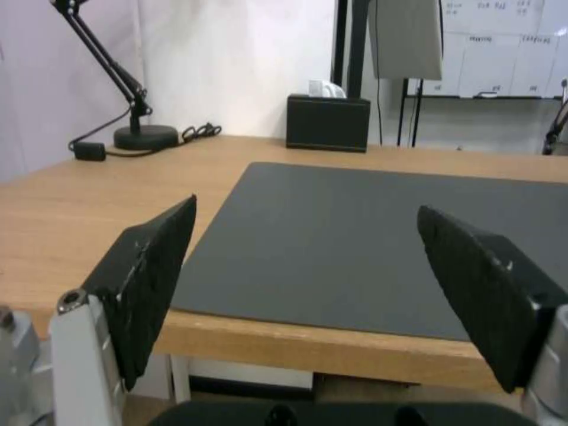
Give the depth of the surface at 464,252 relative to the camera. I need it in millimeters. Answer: 98 mm.
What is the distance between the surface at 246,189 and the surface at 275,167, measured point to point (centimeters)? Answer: 12.3 cm.
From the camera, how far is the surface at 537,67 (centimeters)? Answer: 255.9 cm.
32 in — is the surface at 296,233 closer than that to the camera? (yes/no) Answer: Yes.
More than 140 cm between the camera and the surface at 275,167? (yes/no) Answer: No.
